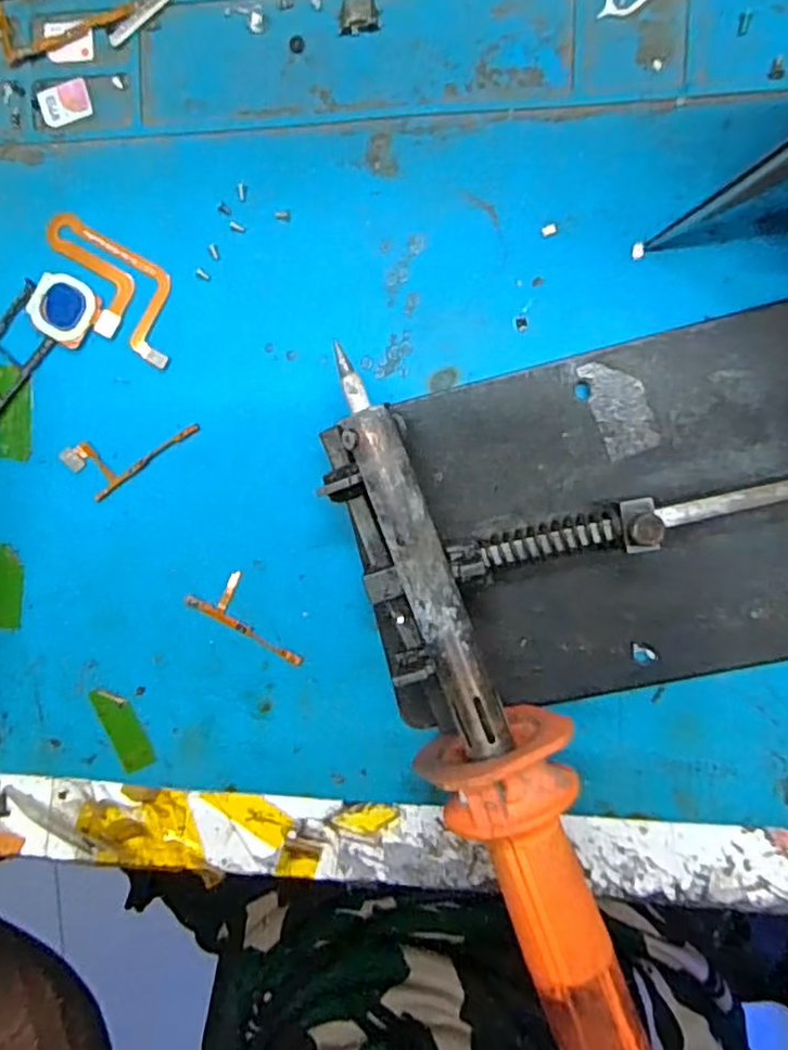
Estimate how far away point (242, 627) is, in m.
0.171
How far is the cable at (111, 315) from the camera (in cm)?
16.9
